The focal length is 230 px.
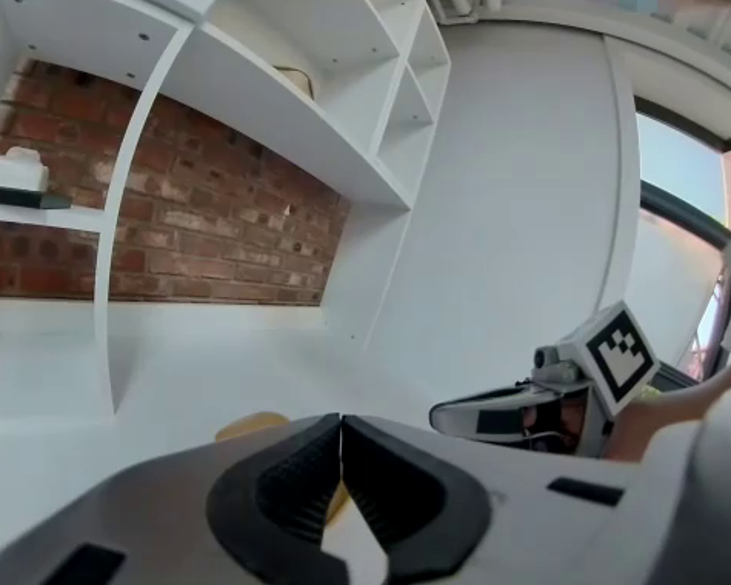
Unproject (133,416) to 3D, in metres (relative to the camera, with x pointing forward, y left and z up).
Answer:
(0.201, 0.314, -0.171)

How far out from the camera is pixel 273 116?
1.151 ft

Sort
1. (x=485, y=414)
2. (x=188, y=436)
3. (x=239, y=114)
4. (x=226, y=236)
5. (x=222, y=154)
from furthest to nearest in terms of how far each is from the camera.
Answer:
(x=226, y=236)
(x=222, y=154)
(x=239, y=114)
(x=188, y=436)
(x=485, y=414)

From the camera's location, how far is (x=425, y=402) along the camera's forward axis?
22.94 inches

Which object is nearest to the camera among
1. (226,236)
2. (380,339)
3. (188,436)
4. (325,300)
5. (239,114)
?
(188,436)

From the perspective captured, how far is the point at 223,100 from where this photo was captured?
0.302m

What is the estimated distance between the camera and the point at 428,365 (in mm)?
702

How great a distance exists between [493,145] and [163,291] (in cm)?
123.0

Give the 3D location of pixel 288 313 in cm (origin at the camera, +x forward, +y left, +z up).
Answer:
(73.5, 25.4, -6.9)

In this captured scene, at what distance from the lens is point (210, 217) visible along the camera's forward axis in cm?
50.7

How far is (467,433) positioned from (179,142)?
71.3cm

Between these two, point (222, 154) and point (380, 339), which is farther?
point (380, 339)

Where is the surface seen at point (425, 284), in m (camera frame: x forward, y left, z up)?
(0.724, -0.188, 0.027)

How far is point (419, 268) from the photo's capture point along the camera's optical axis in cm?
73.6

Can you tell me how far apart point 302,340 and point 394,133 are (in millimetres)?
797

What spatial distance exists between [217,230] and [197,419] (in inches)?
18.75

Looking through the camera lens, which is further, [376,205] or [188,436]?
[376,205]

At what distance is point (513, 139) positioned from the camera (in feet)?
2.566

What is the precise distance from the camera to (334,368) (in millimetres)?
601

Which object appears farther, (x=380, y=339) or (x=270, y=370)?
(x=380, y=339)

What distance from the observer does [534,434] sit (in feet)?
0.483

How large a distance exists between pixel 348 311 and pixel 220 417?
1.905 feet

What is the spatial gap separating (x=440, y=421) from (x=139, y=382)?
0.439 meters
